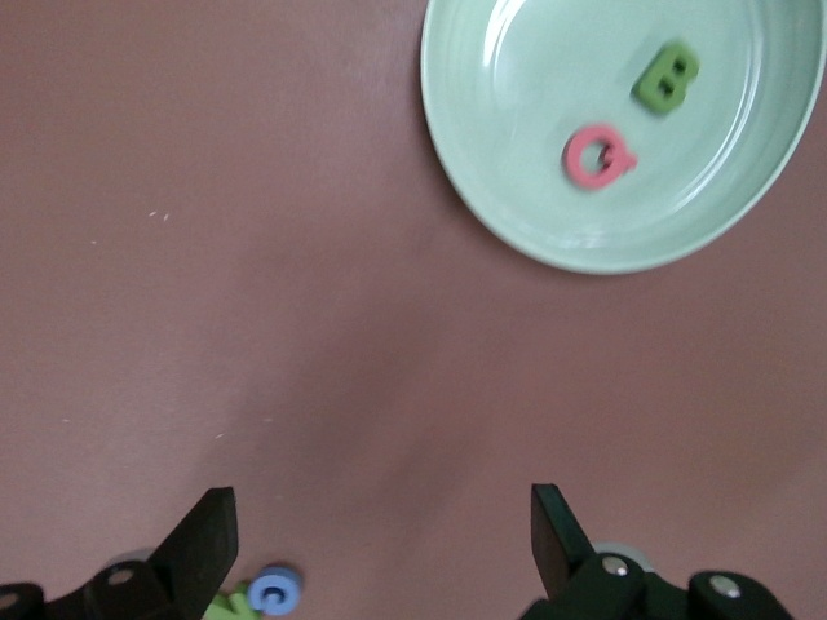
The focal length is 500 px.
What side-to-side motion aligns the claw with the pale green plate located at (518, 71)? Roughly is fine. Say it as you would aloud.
six centimetres right
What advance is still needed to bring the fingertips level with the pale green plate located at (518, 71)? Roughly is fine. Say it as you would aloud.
eleven centimetres
